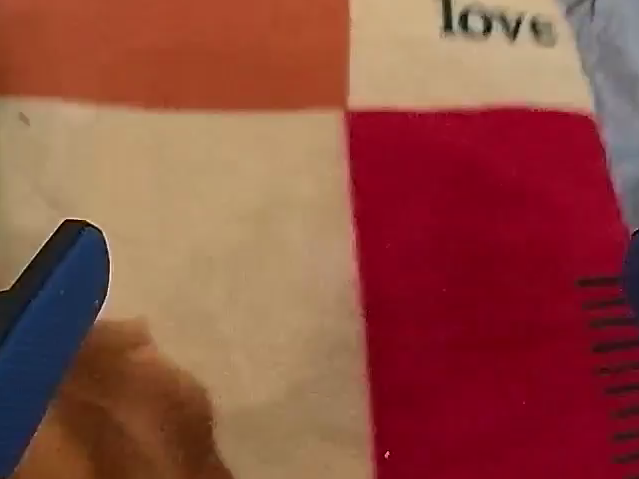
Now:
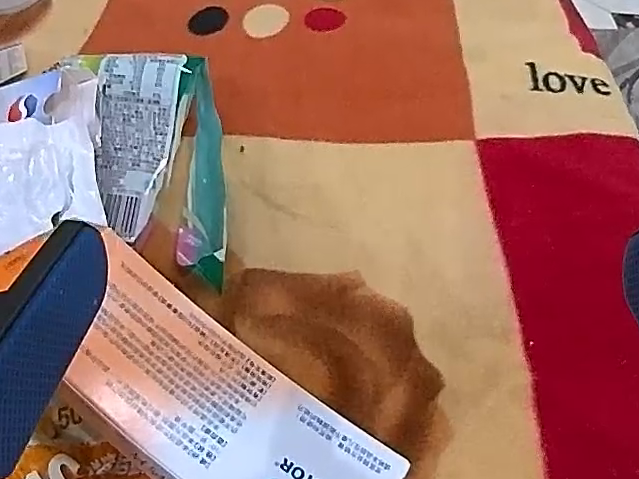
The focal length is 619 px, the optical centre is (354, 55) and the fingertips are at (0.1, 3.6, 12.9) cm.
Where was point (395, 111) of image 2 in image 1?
[240, 61]
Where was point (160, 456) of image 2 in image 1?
out of view
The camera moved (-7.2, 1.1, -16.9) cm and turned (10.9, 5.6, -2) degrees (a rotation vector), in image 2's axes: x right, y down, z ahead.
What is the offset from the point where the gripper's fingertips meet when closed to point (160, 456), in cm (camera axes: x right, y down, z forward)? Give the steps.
Match in image 1: out of view, so can't triangulate
Estimated depth ≈ 14.6 cm
Right of the camera ≈ -5.6 cm
Down from the camera ≈ 11.7 cm
From the fingertips = (right, down, depth) - fingertips = (-5.6, 11.7, 14.6) - (0.1, 3.6, 12.9) = (-5.7, 8.1, 1.7) cm
Between the fingers? no
